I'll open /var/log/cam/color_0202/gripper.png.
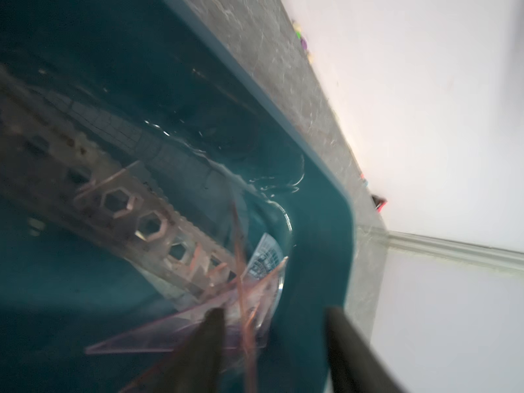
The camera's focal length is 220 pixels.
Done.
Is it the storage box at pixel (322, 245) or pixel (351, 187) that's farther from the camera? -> pixel (351, 187)
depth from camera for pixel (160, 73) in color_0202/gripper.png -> roughly 90 mm
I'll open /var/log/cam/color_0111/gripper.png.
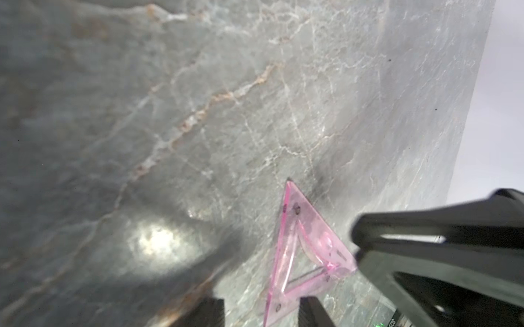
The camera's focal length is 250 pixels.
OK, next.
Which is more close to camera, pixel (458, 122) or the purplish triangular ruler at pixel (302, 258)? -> the purplish triangular ruler at pixel (302, 258)
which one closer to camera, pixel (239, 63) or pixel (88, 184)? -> pixel (88, 184)
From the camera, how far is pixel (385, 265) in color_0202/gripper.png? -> roughly 556 mm
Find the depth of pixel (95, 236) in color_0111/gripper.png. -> roughly 60 mm
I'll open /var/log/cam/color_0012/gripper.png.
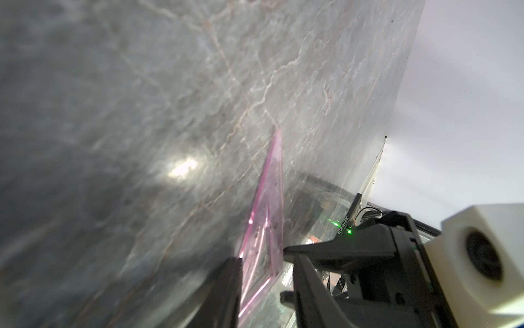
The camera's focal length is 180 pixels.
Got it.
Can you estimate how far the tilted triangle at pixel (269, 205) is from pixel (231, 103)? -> roughly 62 mm
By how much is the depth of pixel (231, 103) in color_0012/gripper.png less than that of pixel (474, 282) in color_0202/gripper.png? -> 401 mm
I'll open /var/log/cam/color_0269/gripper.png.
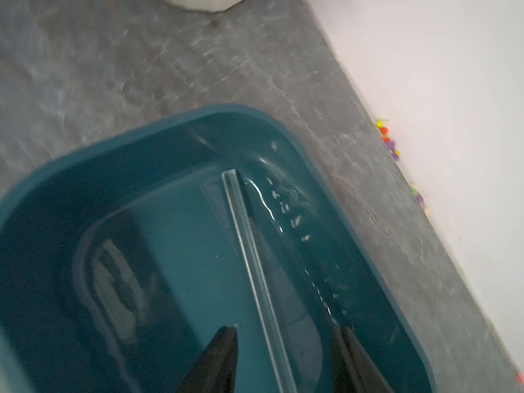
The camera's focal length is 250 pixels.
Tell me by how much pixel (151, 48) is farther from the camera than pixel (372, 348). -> roughly 34 mm
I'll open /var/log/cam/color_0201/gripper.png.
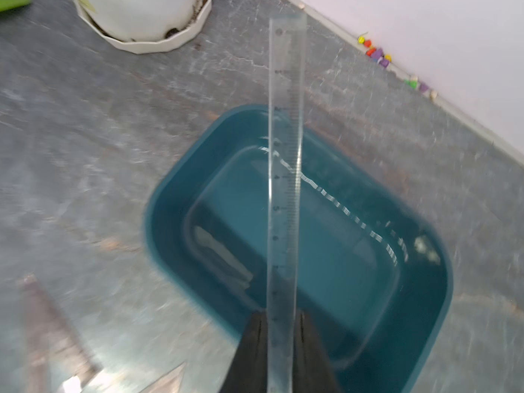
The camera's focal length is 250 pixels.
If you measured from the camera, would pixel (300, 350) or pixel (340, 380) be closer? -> pixel (300, 350)
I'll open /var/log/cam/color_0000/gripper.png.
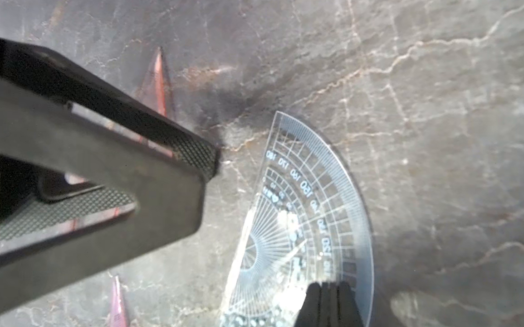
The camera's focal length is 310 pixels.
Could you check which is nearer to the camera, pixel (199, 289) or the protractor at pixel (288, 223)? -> the protractor at pixel (288, 223)
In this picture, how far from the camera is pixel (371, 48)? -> roughly 93 mm
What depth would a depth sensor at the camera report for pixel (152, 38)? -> roughly 171 mm
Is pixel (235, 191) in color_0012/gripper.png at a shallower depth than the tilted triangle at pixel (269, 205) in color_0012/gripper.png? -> yes
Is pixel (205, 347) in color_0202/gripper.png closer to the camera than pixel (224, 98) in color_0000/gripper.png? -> yes
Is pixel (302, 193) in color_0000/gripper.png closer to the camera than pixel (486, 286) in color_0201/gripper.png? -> yes
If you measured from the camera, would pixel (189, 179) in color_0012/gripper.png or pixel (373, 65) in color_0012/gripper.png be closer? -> pixel (189, 179) in color_0012/gripper.png
